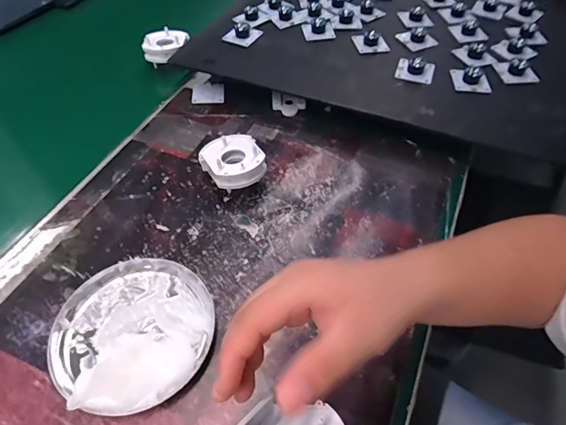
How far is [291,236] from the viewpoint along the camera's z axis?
0.401 meters

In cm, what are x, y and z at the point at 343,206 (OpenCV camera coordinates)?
(6.4, -0.7, 42.7)

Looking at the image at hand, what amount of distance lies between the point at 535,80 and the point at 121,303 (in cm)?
54.0

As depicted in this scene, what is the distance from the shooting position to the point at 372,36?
54.6 cm

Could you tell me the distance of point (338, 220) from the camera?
0.416 metres

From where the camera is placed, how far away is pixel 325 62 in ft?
1.744

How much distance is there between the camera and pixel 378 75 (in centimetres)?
51.2

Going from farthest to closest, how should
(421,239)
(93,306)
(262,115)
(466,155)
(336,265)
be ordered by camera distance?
(262,115) → (466,155) → (421,239) → (93,306) → (336,265)

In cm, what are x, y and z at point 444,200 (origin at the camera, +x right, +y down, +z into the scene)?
(17.5, -1.3, 43.4)

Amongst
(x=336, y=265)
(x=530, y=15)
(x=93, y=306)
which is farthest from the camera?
(x=530, y=15)

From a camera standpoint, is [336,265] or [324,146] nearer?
[336,265]

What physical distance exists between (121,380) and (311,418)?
14.1cm

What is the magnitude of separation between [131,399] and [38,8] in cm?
71.0

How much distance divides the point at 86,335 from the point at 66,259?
0.085m

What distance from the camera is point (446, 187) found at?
1.452 feet

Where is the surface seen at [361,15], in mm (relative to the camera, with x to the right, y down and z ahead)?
(119, -301, 612)

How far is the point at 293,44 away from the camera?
1.848 ft

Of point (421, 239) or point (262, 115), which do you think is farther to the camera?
point (262, 115)

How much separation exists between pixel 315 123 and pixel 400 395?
0.327m

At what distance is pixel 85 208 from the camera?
0.425m

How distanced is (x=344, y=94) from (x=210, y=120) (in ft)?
0.566

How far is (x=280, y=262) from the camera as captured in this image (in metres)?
0.386
